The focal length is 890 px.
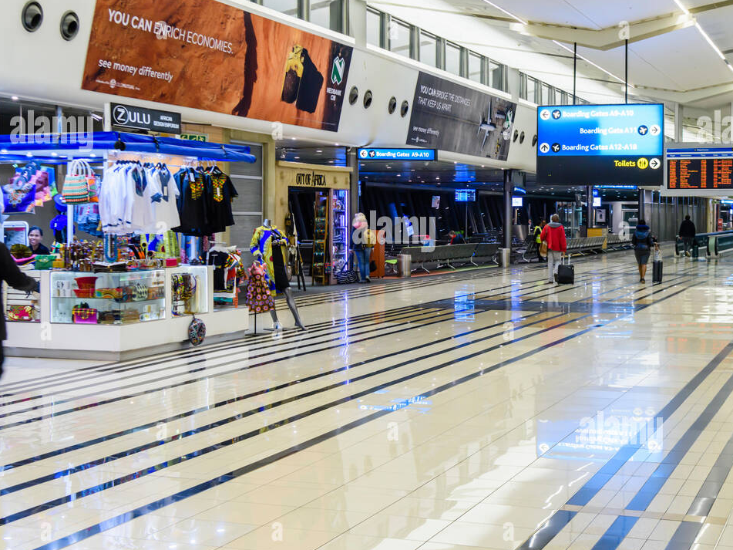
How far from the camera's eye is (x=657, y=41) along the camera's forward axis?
1932 centimetres

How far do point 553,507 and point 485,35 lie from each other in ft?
59.4

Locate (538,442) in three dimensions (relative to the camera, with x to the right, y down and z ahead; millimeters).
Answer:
(1140, 1109, 5884)

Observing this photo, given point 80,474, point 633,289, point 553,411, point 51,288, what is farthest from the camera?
point 633,289

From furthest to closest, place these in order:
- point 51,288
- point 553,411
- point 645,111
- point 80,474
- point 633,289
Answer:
point 633,289 > point 645,111 > point 51,288 > point 553,411 > point 80,474

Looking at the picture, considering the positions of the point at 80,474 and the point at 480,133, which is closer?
the point at 80,474

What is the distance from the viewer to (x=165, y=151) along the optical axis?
10361mm

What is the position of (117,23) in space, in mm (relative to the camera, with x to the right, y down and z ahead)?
(-3327, -3362, 11994)

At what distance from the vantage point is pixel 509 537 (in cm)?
409

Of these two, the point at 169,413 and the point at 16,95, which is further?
the point at 16,95

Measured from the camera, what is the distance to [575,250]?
3376cm

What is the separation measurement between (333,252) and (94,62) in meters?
8.70

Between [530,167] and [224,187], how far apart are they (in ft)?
65.3

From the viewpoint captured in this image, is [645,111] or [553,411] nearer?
[553,411]

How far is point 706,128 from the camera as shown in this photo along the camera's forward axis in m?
34.7

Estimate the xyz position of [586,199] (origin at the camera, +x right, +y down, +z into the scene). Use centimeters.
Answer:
(1138, -391, 4576)

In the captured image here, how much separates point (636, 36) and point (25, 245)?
13391 mm

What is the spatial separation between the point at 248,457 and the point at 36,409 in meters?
2.44

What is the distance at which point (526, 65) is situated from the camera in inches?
1021

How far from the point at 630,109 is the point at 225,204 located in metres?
7.96

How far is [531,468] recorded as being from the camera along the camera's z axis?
5.25 metres

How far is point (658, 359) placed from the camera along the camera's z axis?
30.3ft

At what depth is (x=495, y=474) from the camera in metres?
5.14
